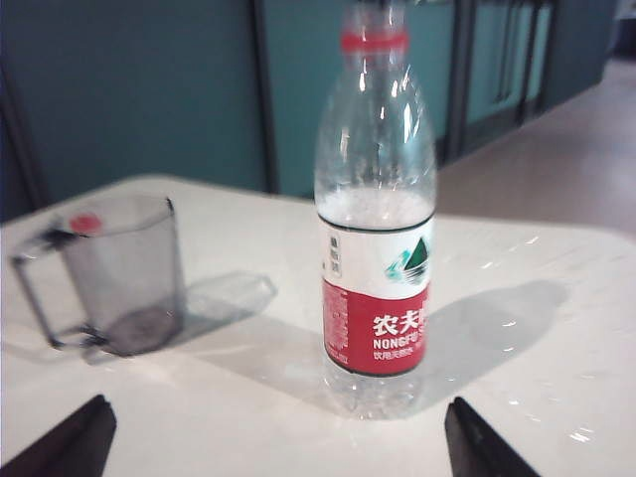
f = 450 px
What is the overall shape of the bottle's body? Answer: Roughly cylindrical
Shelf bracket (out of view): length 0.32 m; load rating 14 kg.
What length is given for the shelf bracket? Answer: The shelf bracket's length is given as 0.32 m.
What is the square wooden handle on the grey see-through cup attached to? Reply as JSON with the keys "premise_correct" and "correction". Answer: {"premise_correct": false, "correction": "The cup's handle is not wooden; it looks like the same see-through grey material as the cup."}
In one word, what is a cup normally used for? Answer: Drinking
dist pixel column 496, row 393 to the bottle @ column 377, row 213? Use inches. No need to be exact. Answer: 6
